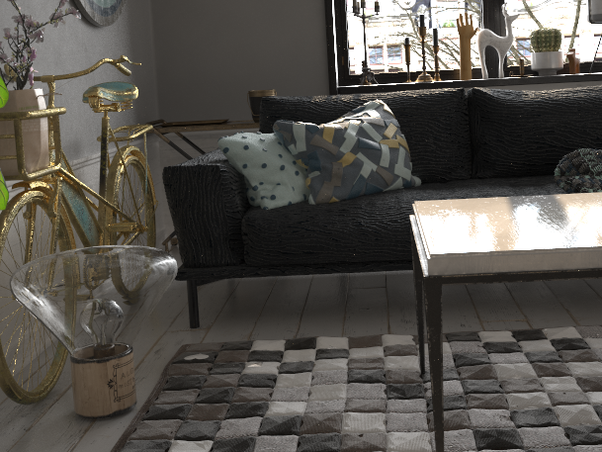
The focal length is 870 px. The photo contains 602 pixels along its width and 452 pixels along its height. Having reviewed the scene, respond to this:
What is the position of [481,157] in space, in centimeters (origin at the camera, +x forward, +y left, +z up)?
(357, -75, 28)

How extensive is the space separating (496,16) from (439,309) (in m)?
3.30

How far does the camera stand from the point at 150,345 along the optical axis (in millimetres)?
3015

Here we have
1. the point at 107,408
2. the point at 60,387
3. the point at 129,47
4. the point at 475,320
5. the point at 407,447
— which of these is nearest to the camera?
the point at 407,447

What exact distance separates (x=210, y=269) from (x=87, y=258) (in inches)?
33.1

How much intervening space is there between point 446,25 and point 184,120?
103 feet

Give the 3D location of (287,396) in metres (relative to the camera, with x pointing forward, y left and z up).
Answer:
(2.42, 0.04, -0.46)

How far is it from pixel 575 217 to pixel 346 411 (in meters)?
0.76

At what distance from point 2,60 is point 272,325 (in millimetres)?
1290

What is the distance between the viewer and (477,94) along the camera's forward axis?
139 inches

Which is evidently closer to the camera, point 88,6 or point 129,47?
point 88,6

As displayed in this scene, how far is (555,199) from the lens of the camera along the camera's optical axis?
2330 millimetres

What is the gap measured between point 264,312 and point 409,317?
56cm

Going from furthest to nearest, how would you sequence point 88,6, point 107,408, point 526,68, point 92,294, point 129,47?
point 526,68, point 129,47, point 88,6, point 107,408, point 92,294

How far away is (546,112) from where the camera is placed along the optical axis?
136 inches

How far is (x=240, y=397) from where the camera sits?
2.42m

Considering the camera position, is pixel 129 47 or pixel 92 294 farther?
pixel 129 47

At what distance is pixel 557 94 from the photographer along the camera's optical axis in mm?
3533

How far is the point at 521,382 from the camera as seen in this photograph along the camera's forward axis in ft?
7.86

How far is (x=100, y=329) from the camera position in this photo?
2.29 metres

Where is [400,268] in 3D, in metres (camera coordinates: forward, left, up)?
(3.04, -0.35, -0.15)

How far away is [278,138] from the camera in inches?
131
